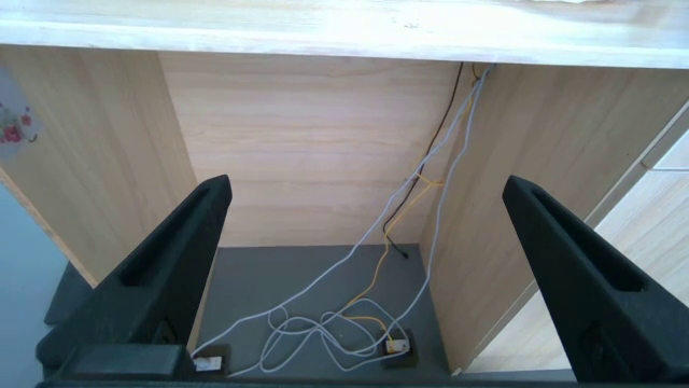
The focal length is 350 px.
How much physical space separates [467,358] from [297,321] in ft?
1.755

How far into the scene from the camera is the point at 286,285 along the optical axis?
4.205 ft

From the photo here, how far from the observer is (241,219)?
1.262 metres

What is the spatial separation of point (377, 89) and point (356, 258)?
65.9 centimetres

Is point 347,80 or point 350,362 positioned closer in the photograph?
point 347,80

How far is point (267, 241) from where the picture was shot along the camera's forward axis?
136.2 cm

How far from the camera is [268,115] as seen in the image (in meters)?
0.965

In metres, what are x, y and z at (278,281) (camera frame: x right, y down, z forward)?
(-0.242, 0.286, 1.289)

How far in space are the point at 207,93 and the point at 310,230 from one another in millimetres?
608

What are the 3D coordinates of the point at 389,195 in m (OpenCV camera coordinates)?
(0.143, -0.018, 1.221)

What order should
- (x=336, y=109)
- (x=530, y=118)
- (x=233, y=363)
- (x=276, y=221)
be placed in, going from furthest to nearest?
(x=276, y=221) → (x=233, y=363) → (x=336, y=109) → (x=530, y=118)

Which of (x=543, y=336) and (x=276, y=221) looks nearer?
(x=543, y=336)

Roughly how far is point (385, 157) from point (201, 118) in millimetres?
529

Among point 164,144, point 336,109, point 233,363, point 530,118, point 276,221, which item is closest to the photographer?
point 530,118

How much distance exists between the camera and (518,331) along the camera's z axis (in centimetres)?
84.4

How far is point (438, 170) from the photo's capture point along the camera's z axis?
3.749 ft

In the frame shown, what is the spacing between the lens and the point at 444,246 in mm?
1172

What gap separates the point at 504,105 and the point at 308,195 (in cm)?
64.1

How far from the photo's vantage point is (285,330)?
1.183 m

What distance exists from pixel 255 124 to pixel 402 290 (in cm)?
75.4

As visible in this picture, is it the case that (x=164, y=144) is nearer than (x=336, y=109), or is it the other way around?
(x=164, y=144)

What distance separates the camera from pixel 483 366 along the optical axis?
1029 millimetres

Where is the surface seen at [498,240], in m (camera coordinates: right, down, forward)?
(0.351, 0.091, 0.838)
